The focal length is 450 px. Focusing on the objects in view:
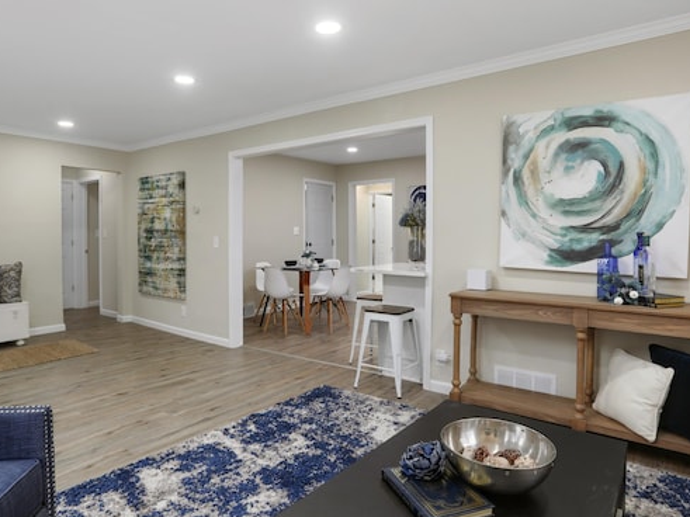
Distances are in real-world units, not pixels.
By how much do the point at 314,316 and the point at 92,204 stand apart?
14.9ft

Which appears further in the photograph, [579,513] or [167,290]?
[167,290]

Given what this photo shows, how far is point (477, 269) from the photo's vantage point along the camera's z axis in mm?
3443

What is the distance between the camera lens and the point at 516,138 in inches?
128

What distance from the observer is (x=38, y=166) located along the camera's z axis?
5597 millimetres

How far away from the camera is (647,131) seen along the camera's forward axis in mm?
2819

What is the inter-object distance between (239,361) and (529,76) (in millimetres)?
3592

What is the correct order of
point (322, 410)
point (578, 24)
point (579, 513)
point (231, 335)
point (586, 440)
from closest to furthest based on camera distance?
point (579, 513) → point (586, 440) → point (578, 24) → point (322, 410) → point (231, 335)

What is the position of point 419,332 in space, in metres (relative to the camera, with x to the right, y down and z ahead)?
(0.65, 0.64, 4.04)

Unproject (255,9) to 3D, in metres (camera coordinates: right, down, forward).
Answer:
(-0.51, -1.40, 2.49)

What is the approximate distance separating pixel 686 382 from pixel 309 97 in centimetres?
346

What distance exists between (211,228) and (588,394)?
4.13 m

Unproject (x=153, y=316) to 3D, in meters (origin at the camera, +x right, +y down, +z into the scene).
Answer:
(-2.66, 0.80, 6.22)

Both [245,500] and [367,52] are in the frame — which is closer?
[245,500]

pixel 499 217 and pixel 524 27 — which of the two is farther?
pixel 499 217

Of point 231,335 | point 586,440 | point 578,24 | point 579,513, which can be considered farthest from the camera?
point 231,335

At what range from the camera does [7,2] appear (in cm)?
236

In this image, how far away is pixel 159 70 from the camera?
343cm

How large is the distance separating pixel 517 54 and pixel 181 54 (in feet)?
7.75

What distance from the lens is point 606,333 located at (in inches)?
118

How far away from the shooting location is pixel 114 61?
126 inches

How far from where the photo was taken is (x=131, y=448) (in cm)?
271

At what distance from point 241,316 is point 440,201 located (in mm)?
2785
